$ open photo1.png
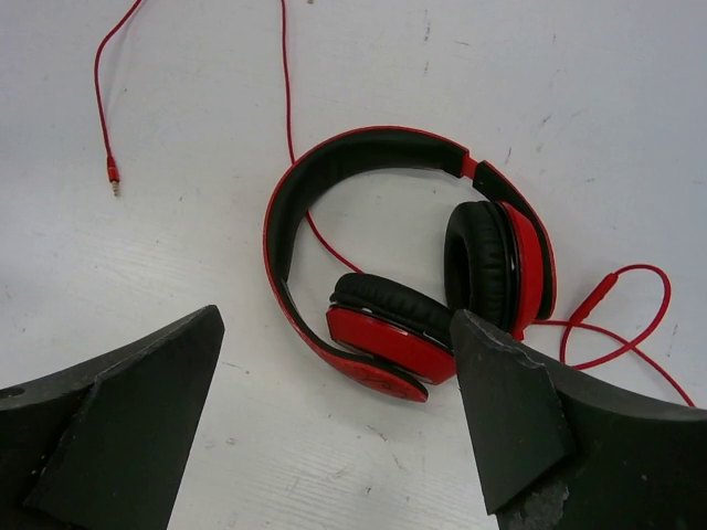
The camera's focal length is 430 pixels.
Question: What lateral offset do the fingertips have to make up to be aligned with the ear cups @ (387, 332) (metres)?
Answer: Right: 0.023 m.

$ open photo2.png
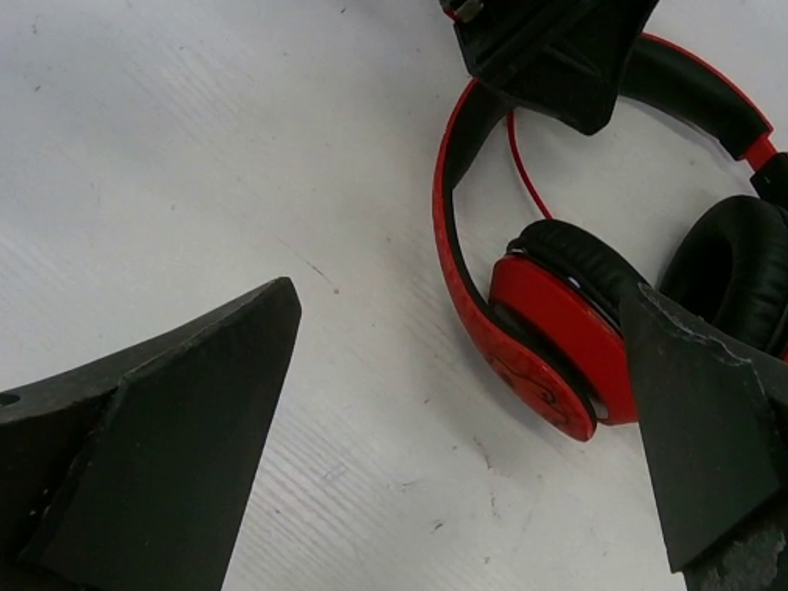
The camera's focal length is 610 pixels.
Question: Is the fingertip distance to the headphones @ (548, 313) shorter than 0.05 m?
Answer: No.

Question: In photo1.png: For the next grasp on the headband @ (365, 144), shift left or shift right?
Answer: Right.

